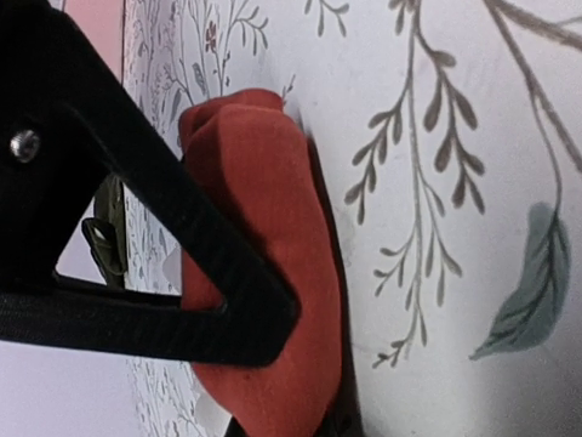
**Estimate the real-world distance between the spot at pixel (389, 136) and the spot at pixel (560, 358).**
5.2 centimeters

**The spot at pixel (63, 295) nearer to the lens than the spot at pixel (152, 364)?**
yep

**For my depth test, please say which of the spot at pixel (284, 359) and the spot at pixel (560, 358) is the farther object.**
the spot at pixel (284, 359)

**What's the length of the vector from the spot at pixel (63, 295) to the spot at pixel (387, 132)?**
7.0 centimeters

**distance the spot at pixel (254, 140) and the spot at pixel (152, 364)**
31.9 centimeters

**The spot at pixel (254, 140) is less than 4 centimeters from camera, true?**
nope

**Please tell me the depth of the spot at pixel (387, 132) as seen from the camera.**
8.0 centimeters

